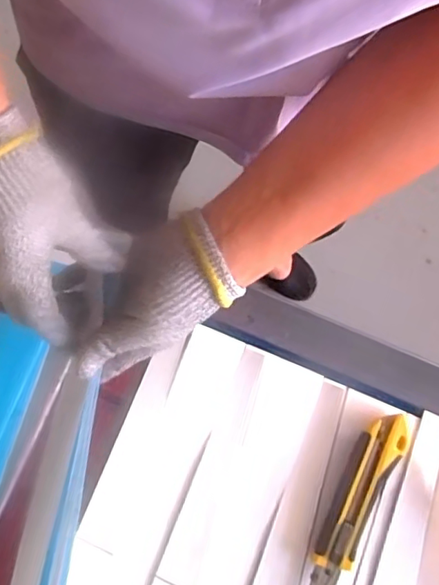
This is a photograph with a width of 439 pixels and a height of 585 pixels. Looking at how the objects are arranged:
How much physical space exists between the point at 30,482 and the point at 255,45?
1.250 ft

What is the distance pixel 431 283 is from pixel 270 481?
0.971 meters

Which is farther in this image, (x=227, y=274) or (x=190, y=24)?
(x=227, y=274)

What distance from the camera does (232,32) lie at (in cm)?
24.6

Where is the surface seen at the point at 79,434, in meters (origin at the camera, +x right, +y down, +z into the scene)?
(-0.100, 0.100, 0.372)

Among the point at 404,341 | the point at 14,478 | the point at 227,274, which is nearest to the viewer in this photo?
the point at 227,274

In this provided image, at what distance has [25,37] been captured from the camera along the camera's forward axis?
1.215 ft

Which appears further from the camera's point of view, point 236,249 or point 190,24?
point 236,249

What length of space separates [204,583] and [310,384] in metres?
0.185

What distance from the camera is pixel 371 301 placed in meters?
1.365

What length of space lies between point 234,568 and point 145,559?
0.074 metres

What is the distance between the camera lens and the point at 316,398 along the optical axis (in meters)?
0.489

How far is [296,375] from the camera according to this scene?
19.31 inches

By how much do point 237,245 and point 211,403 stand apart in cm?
19.2

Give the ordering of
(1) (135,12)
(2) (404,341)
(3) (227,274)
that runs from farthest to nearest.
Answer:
(2) (404,341)
(3) (227,274)
(1) (135,12)

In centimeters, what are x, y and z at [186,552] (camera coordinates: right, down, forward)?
(-3.0, 21.3, 45.6)

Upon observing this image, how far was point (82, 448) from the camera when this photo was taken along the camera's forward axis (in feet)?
1.228

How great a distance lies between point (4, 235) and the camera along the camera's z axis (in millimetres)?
290

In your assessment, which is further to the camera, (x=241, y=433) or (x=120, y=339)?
(x=241, y=433)

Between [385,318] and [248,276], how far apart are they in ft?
3.515

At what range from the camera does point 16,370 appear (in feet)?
1.488

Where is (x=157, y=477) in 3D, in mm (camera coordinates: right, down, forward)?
(-56, 158, 466)

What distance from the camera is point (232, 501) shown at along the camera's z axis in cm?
47.1
